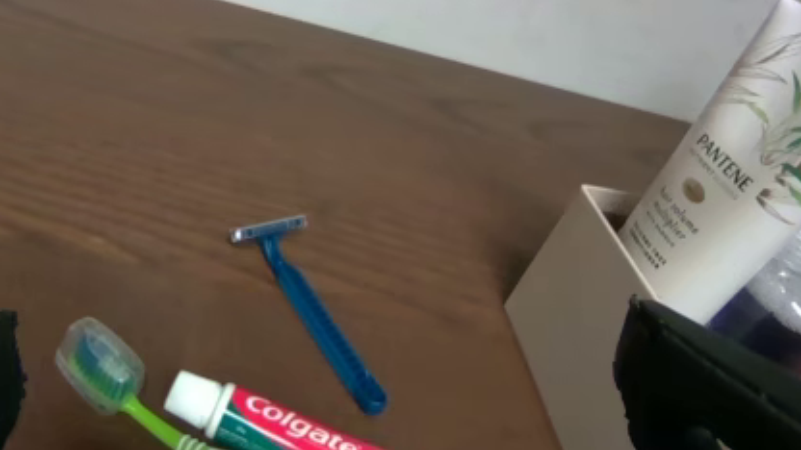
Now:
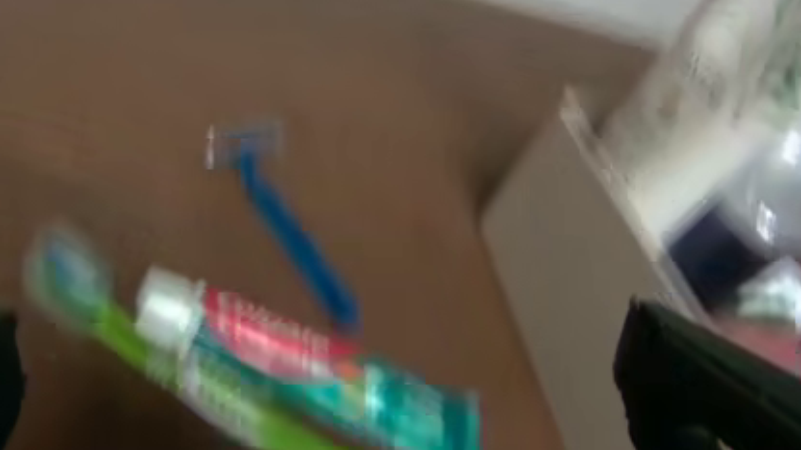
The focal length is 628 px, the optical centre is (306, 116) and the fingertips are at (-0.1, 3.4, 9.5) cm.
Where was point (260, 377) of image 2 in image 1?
out of view
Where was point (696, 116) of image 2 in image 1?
[721, 195]
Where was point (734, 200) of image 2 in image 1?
[768, 280]
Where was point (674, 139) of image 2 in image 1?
[701, 219]
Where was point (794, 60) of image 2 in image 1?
out of view
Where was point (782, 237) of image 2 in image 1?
out of view
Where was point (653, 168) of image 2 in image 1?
[681, 251]
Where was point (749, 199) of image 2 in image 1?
[783, 279]
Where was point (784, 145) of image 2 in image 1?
out of view
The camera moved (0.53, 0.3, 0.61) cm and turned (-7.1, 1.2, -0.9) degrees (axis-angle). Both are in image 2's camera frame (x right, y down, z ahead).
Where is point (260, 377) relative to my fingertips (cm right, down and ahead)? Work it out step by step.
Match in image 1: out of view, so can't triangulate
Depth by eye ≈ 24.0 cm
Right of the camera = (x − centre x) × depth ÷ focal length = (260 − 306) × 24.0 ÷ 628 = -1.8 cm
Down from the camera = (y − centre y) × depth ÷ focal length = (377 − 116) × 24.0 ÷ 628 = 10.0 cm
Offset = (right, down, depth) − fingertips = (-1.8, 10.0, 24.0) − (-0.1, 3.4, 9.5) = (-1.7, 6.6, 14.5) cm
If I closed now, would that point be between the fingertips? no
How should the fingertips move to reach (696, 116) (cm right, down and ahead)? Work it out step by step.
Match in image 1: (721, 195)
Lens distortion: small
With the camera's turn undone = (721, 195) rotated by (7.1, -1.2, 0.9) degrees = (698, 122)
Parallax in y = 122 − 116 = 6 px, too small to triangulate
Depth by eye ≈ 24.4 cm
Right of the camera = (x − centre x) × depth ÷ focal length = (696 − 306) × 24.4 ÷ 628 = 15.2 cm
Down from the camera = (y − centre y) × depth ÷ focal length = (116 − 116) × 24.4 ÷ 628 = 0.0 cm
Offset = (right, down, depth) − fingertips = (15.2, 0.0, 24.4) − (-0.1, 3.4, 9.5) = (15.3, -3.4, 14.9) cm
If I closed now, would that point be between the fingertips? no
